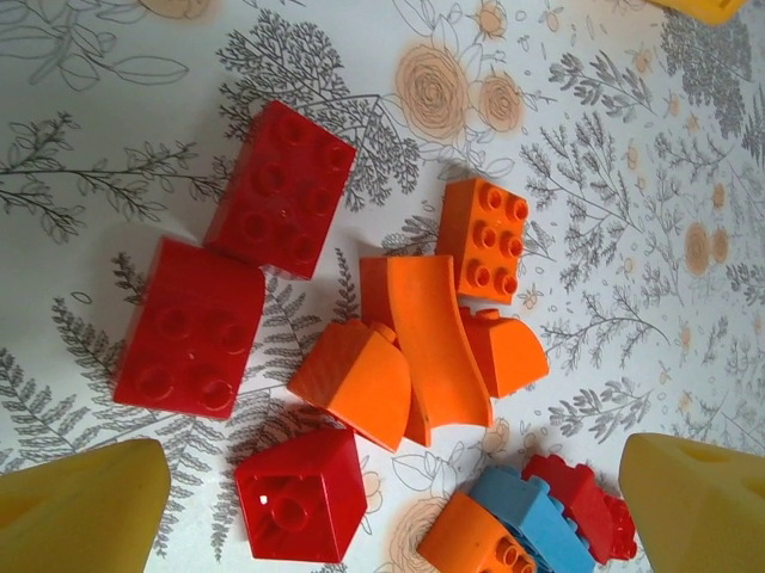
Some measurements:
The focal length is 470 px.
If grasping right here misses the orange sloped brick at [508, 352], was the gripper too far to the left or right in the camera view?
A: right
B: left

B

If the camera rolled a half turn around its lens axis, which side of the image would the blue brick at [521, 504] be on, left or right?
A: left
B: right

A

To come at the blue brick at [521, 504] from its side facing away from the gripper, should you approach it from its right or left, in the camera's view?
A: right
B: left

A

